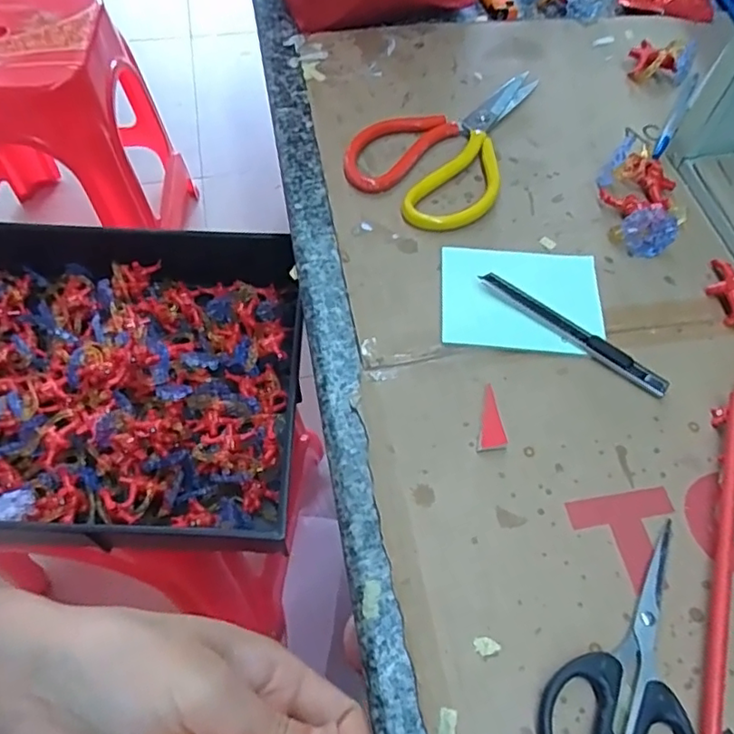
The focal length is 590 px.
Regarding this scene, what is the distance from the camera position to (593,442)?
1.074ft

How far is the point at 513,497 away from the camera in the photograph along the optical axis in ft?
1.013

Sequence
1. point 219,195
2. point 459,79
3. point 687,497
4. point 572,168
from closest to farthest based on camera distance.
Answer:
1. point 687,497
2. point 572,168
3. point 459,79
4. point 219,195

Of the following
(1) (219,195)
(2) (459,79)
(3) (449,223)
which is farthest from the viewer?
(1) (219,195)

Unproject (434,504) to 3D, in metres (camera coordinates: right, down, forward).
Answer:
(0.035, 0.072, 0.306)

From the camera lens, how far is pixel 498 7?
552mm

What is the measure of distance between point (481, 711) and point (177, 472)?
355mm

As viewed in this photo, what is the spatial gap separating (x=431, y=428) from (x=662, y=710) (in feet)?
0.540

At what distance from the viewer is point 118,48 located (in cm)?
105.8

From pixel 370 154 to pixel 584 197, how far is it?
162 mm

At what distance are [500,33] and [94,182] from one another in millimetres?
780

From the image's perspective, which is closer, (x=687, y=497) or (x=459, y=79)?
(x=687, y=497)

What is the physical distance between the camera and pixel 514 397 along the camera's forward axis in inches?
13.24

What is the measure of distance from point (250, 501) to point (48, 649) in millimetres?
336

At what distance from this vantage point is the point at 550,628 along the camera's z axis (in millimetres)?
277

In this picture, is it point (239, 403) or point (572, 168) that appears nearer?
point (572, 168)

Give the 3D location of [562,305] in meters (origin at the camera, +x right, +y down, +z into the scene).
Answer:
(0.121, -0.038, 0.363)

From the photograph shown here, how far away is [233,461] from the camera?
0.517 metres

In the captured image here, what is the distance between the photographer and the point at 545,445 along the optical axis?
12.77 inches

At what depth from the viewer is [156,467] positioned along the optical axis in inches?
20.59

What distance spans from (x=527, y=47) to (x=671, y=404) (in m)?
0.354

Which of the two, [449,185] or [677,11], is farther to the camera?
[677,11]

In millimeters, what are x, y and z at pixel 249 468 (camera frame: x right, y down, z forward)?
(-105, 91, 525)
